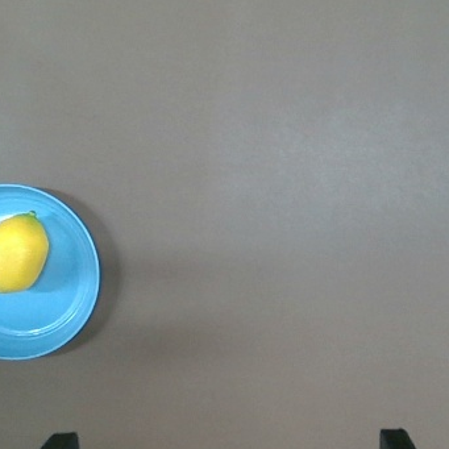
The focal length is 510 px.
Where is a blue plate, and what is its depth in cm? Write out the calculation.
Position in the image: (20, 325)
Endpoints: (10, 184), (10, 358)
Size in pixels = 358 - 184 = 174 px
Real size ≈ 19.7 cm
Depth = focal length · real size / size in pixels = 510 · 19.7 / 174 = 57.7 cm
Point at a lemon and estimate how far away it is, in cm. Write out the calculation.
Position in the image: (15, 250)
Endpoints: (5, 220), (22, 290)
Size in pixels = √((22 - 5)² + (290 - 220)²) = 72 px
Real size ≈ 7.7 cm
Depth = focal length · real size / size in pixels = 510 · 7.7 / 72 = 54.5 cm
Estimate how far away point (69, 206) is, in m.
0.588
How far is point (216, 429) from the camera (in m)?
0.614
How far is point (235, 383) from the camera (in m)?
0.610
